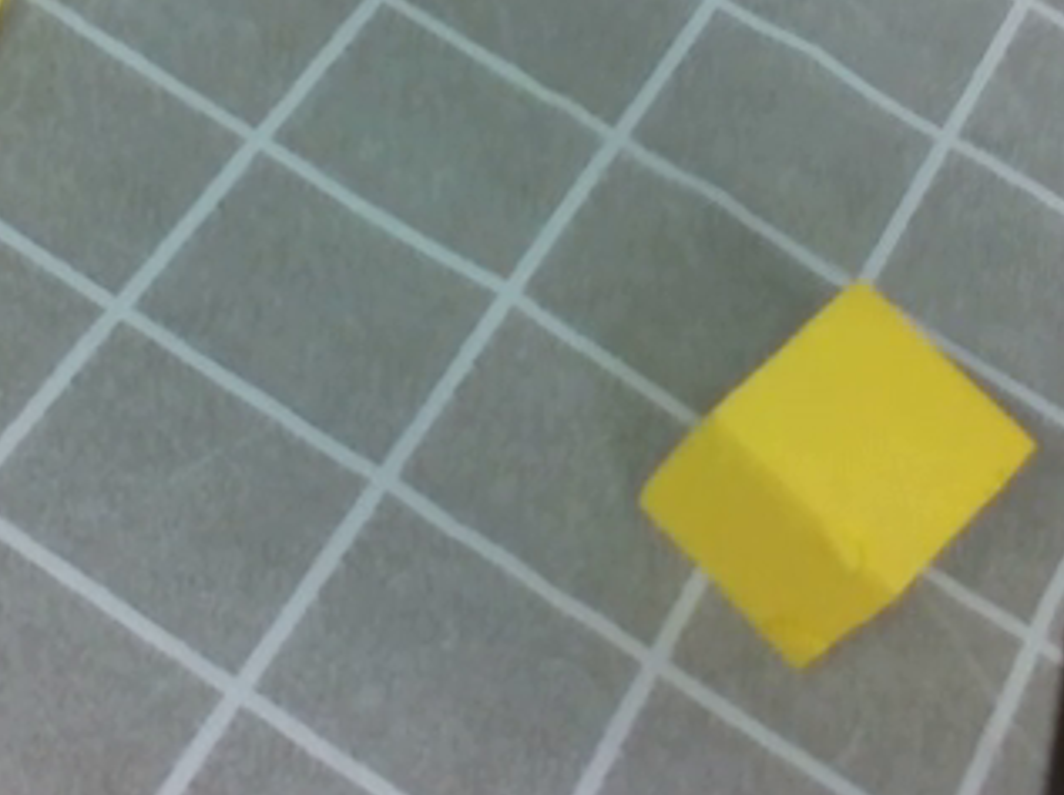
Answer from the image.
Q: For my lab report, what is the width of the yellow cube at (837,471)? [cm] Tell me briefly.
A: Width-wise, the yellow cube at (837,471) comes in at 4.8 cm.
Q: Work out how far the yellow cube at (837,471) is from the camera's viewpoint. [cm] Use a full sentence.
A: The camera's distance to the yellow cube at (837,471) comes out to 28.0 cm.
